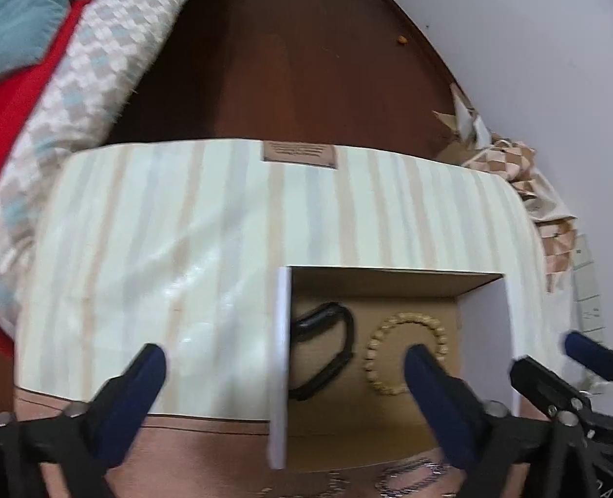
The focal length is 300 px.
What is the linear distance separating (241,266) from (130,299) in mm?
98

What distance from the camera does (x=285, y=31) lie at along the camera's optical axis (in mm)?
1128

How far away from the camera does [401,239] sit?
27.4 cm

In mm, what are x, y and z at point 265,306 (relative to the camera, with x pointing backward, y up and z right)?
(-229, -45, -32)

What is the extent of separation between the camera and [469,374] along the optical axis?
22.0 cm

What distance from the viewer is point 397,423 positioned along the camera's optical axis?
21.1cm

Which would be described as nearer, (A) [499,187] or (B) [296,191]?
(B) [296,191]

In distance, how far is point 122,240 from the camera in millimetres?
228

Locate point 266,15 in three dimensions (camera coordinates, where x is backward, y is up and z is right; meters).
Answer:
(-1.183, 1.203, -0.175)

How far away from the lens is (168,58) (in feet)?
3.124

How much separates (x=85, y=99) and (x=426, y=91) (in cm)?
127.4

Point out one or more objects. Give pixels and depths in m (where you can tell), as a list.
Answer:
- striped cream board [164, 241]: 0.234 m
- wooden bead bracelet [403, 348]
- black smart band [325, 348]

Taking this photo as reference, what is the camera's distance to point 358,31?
4.044ft

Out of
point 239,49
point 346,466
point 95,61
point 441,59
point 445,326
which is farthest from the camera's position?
point 441,59

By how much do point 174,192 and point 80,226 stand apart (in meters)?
0.102

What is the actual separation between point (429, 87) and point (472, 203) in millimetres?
1132

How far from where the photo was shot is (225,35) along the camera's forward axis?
1062 mm

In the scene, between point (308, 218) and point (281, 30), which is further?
point (281, 30)
